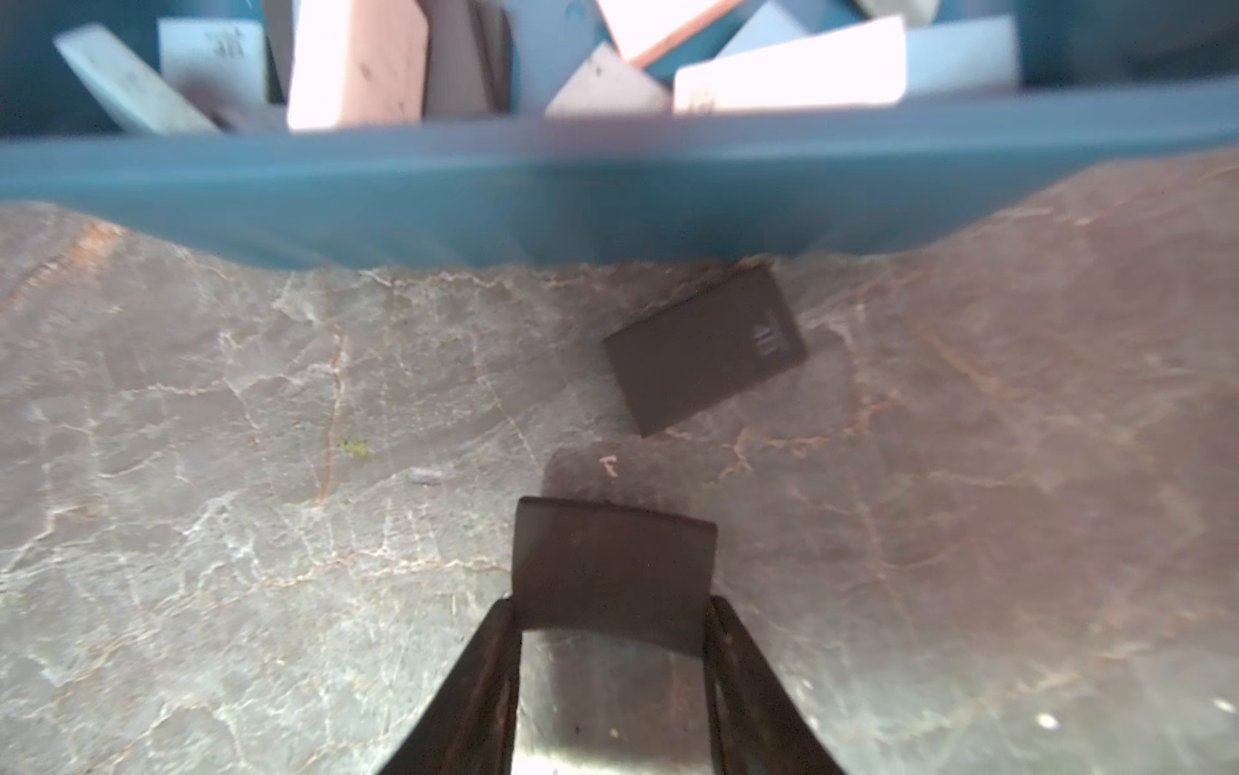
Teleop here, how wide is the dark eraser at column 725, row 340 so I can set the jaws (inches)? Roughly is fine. 1 inch
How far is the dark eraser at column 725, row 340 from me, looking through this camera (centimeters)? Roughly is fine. 10 centimeters
